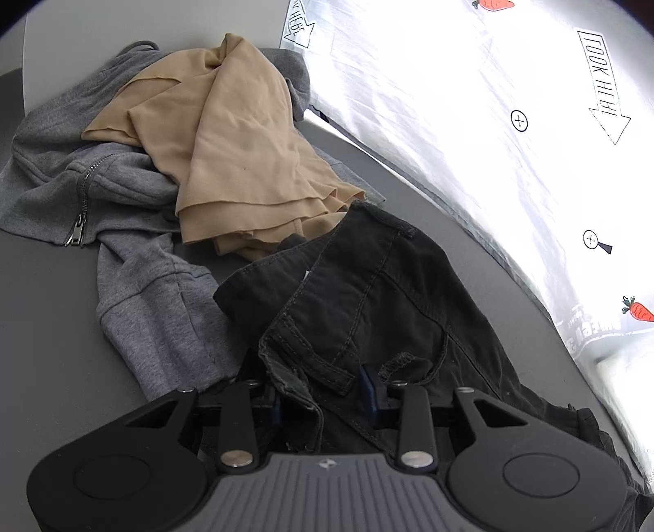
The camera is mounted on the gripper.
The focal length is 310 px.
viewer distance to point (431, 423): 7 cm
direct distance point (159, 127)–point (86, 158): 8 cm
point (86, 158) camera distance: 17 cm
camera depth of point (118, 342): 15 cm
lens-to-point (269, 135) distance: 26 cm
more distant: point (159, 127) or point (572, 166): point (572, 166)
